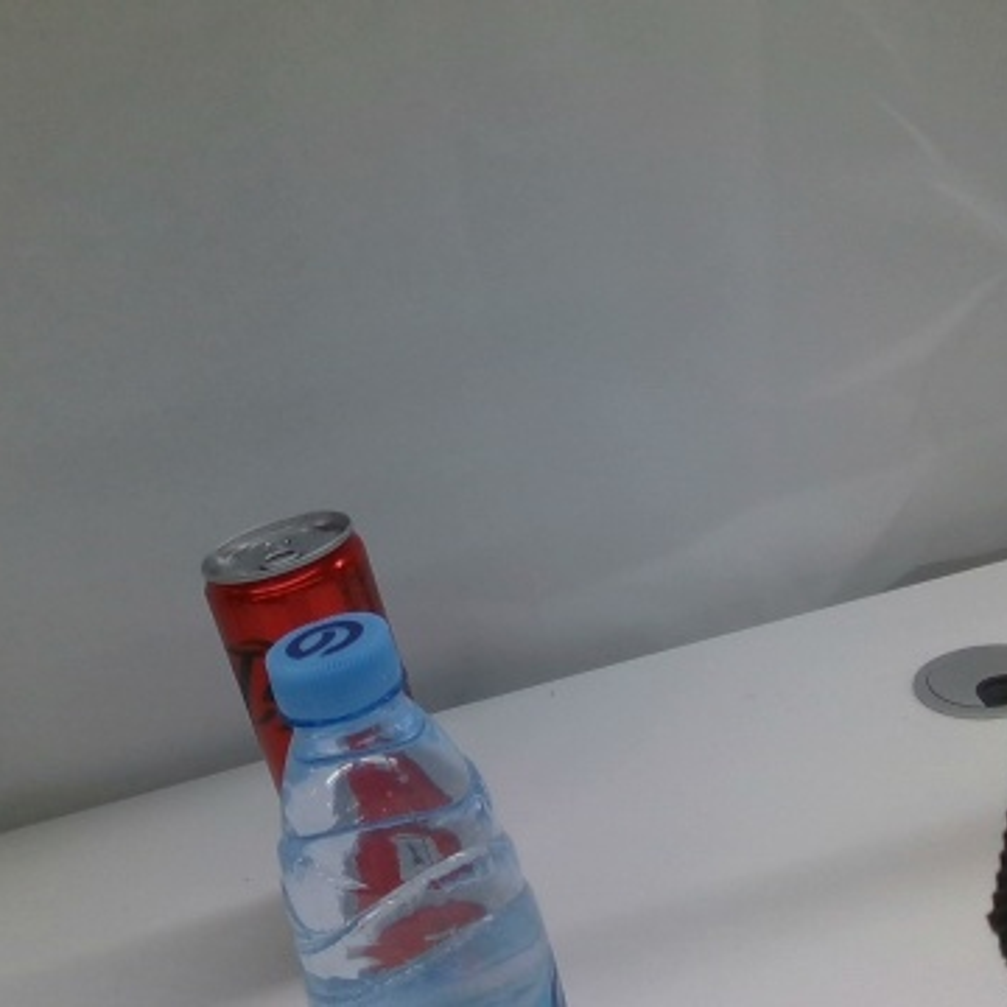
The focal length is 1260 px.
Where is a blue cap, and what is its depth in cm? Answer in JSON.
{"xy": [331, 661], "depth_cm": 29.4}
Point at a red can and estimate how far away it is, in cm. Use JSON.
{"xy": [286, 574], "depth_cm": 41.5}
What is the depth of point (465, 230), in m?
0.572
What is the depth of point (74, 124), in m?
0.541
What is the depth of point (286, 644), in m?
0.307
